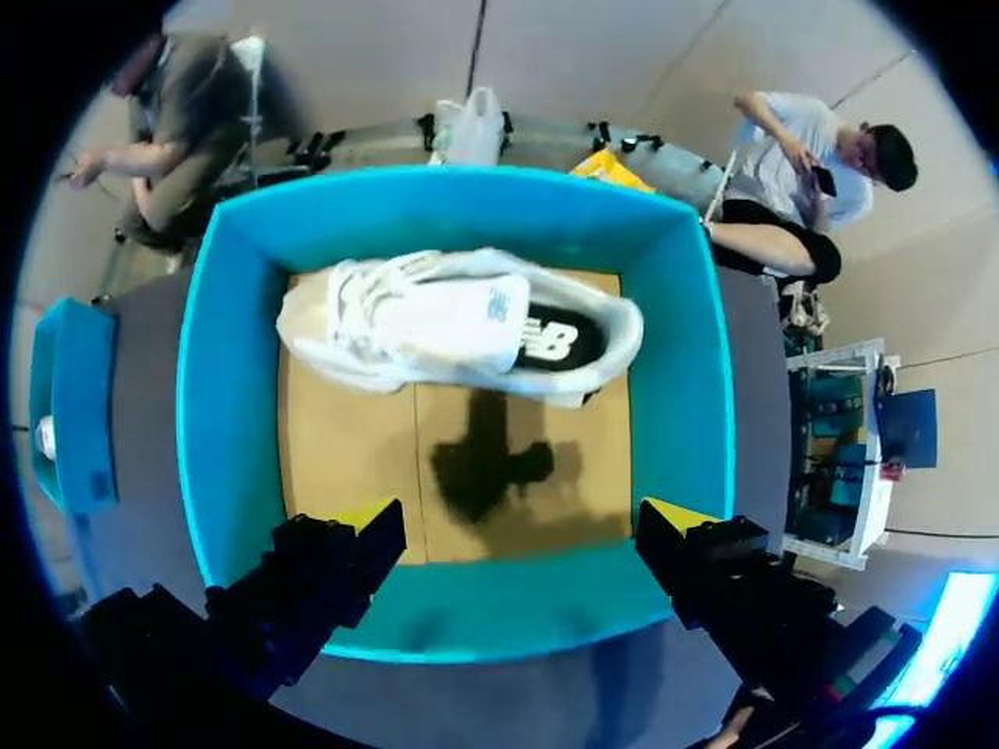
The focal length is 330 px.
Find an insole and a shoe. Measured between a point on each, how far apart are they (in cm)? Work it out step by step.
Insole: pixel (559, 342), depth: about 26.7 cm
Shoe: pixel (479, 319), depth: about 19.5 cm
Offset across the image: about 5.7 cm
Depth offset = 26.7 - 19.5 = 7.2 cm
Total distance = sqrt(offset across the image^2 + depth offset^2) = sqrt(5.7^2 + 7.2^2) = 9.2 cm
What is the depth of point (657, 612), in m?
0.169
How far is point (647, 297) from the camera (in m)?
0.288
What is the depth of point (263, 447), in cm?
22.3
